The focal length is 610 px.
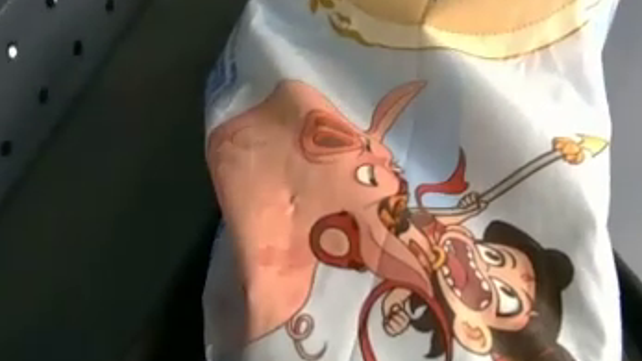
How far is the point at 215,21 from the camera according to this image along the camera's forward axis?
0.887 feet

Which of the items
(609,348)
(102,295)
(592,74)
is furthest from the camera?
(102,295)

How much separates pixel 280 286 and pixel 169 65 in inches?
7.90

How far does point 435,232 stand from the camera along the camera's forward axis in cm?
7.7

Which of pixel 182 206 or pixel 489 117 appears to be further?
pixel 182 206

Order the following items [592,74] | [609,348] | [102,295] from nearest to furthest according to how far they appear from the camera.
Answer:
[609,348], [592,74], [102,295]

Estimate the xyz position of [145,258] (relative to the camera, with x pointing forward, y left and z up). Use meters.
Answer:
(0.214, 0.061, -0.028)

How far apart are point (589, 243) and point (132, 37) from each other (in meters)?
0.233

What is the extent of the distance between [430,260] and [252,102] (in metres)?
0.037

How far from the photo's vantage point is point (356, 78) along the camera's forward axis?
9.2 cm

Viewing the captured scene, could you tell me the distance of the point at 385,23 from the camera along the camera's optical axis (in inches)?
3.73

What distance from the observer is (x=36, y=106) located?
232 mm

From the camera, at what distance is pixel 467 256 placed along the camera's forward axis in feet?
0.247

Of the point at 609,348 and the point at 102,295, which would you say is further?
the point at 102,295

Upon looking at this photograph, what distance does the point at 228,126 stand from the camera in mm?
92

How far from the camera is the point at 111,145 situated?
0.238m

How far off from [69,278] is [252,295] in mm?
159

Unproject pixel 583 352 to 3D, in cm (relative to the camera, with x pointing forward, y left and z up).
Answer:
(6.9, -3.1, -2.1)

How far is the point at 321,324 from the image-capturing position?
0.236 ft

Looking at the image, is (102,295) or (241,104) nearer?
(241,104)

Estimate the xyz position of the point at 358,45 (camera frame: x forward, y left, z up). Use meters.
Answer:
(0.095, -0.006, 0.020)

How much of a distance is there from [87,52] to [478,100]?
0.205 m

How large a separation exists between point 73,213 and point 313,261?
0.172m
